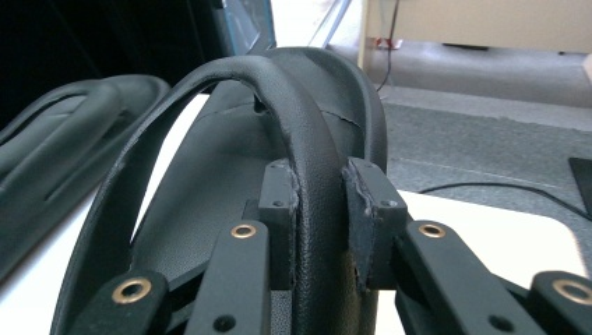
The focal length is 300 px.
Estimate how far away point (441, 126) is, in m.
1.461
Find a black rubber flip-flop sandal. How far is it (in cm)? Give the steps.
Position in the image: (64, 138)
Edge pixels: (17, 116), (91, 189)
Apparent span = sqrt((91 - 17)**2 + (189 - 116)**2) = 104 px
Actual span ~ 7.7 cm
Depth = focal length * actual span / apparent span = 300 * 7.7 / 104 = 22.2 cm
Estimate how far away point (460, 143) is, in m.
1.380
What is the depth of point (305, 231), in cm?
8.5
